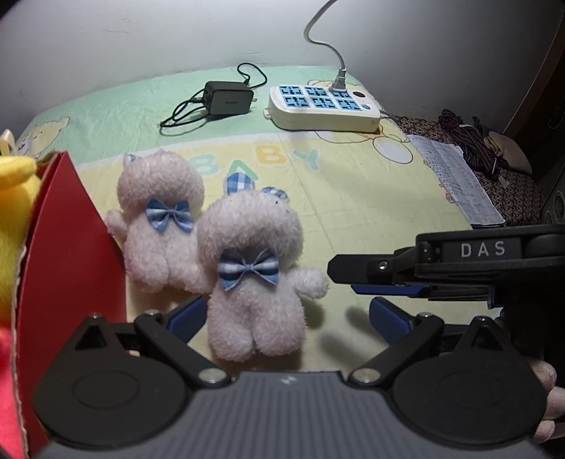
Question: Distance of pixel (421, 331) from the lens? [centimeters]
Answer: About 8.0 centimeters from the camera.

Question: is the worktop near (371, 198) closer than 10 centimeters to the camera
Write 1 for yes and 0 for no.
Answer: 0

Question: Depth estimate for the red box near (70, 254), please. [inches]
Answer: 4.3 inches, roughly.

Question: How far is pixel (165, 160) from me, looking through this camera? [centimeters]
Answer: The depth is 18.5 centimeters.

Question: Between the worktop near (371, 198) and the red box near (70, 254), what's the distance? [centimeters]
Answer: I get 29.2 centimeters.

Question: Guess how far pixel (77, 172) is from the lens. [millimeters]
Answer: About 258 millimeters.

